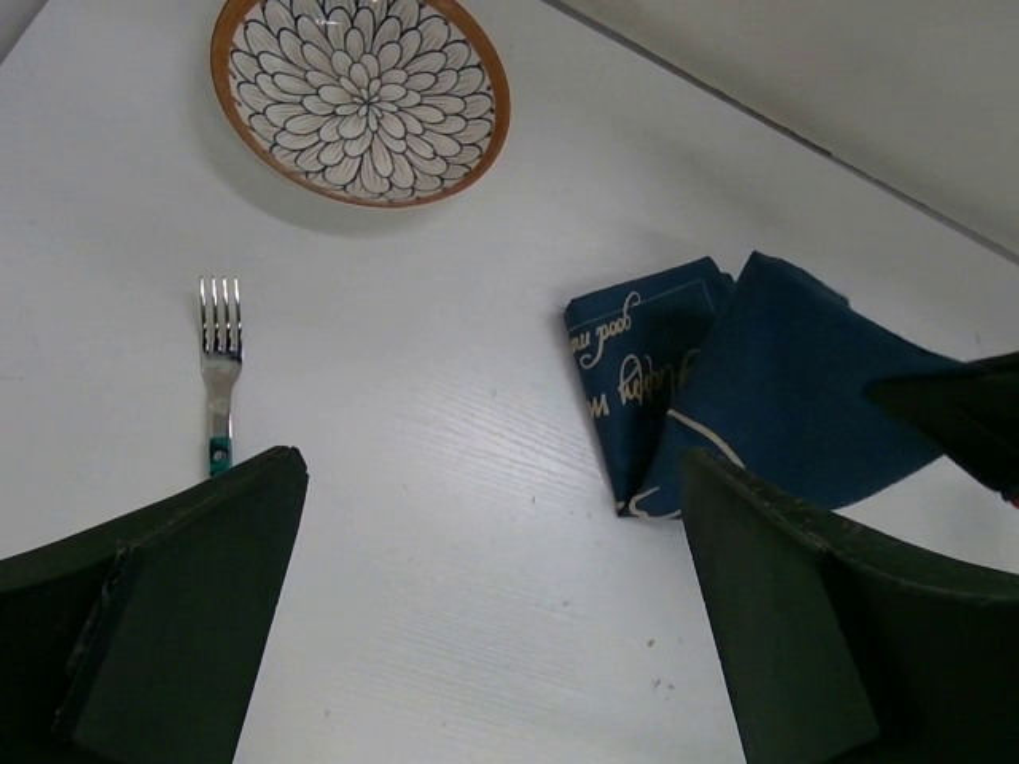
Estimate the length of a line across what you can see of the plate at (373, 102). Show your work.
Physical span ≈ 19.9 cm
Edges: (220, 103), (508, 103)
Span in pixels = 508 - 220 = 288 px
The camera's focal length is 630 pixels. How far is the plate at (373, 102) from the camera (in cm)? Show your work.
Distance = focal length · physical span / span in pixels = 630 · 19.9 / 288 = 43.5 cm
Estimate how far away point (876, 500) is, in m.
0.530
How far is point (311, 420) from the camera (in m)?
0.398
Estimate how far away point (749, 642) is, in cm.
10.7
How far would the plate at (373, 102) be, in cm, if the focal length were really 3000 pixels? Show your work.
Distance = focal length · physical span / span in pixels = 3000 · 19.9 / 288 = 207.3 cm
